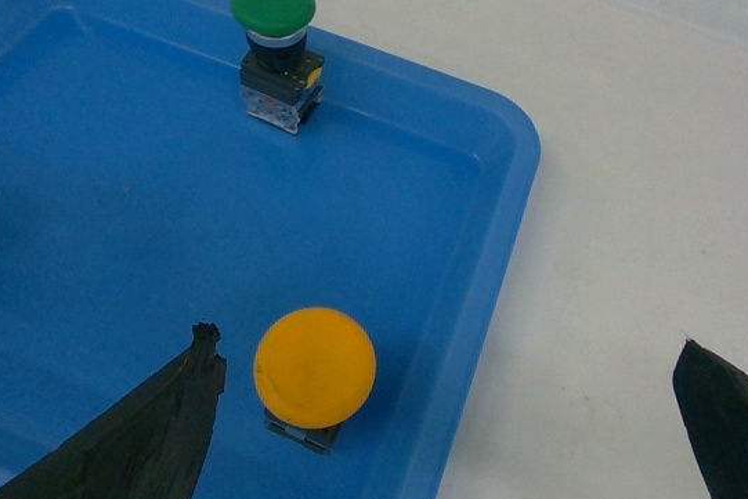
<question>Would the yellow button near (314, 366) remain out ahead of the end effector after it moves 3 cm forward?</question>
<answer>yes</answer>
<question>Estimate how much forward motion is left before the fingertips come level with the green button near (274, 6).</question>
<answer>18.8 cm</answer>
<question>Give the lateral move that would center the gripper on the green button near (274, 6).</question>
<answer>left: 6.7 cm</answer>
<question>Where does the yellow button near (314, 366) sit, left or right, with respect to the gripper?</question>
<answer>left</answer>
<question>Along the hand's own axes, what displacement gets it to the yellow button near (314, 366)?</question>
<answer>left: 3.6 cm / down: 5.2 cm / forward: 5.2 cm</answer>
